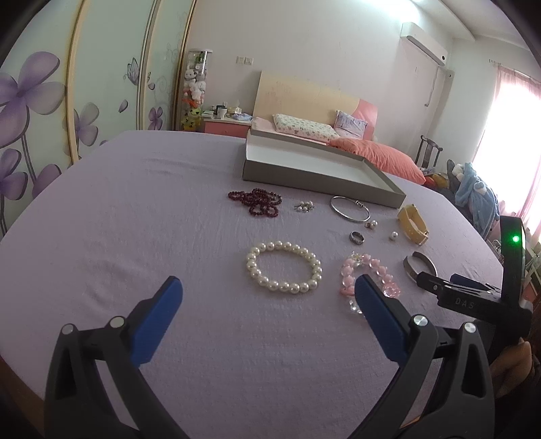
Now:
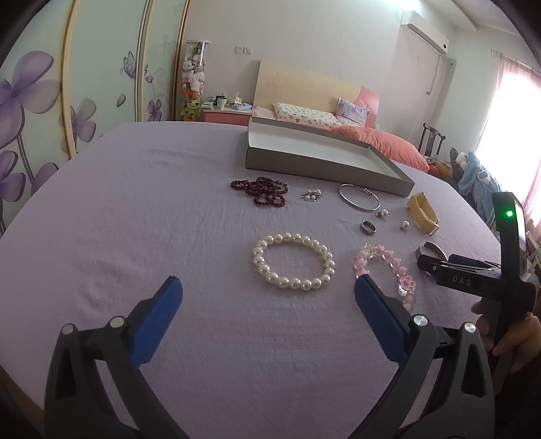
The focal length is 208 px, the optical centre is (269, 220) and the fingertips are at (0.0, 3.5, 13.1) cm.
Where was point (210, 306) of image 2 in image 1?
[206, 306]
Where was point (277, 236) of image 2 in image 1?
[269, 244]
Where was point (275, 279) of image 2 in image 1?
[266, 282]
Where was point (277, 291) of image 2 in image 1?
[268, 294]
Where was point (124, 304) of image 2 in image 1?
[128, 303]
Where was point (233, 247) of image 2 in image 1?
[228, 253]
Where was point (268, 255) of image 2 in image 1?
[260, 261]
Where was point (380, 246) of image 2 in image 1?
[367, 255]
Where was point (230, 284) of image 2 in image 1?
[225, 287]
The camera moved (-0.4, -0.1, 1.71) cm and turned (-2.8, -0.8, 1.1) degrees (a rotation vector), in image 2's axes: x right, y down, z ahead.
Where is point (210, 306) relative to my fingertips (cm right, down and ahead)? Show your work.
In image 1: (206, 306)
Lens distortion: too large to triangulate
Depth by eye ≈ 13.6 cm
Right of the camera ≈ -4.3 cm
Down from the camera ≈ 6.2 cm
From the fingertips = (right, down, depth) - fingertips = (-4.3, 6.2, 13.6) - (0.0, 3.5, 13.1) = (-4.3, 2.7, 0.5) cm
Would the fingertips close on that exact spot? no
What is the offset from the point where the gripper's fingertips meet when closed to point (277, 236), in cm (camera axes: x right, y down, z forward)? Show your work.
In image 1: (269, 244)
Lens distortion: small
Corrected for the turn = (269, 244) rotated by (2.8, 0.8, -1.1) degrees = (272, 234)
Parallax in x = 272 - 277 = -5 px, too small to triangulate
Depth by eye ≈ 19.5 cm
Right of the camera = (x - centre x) × depth / focal length = (277 - 269) × 19.5 / 208 = 0.8 cm
Down from the camera = (y - centre y) × depth / focal length = (236 - 220) × 19.5 / 208 = 1.5 cm
From the fingertips = (right, down, depth) - fingertips = (0.8, 1.5, 19.5) - (0.0, 3.5, 13.1) = (0.8, -2.0, 6.4) cm
Would the fingertips close on that exact spot? no
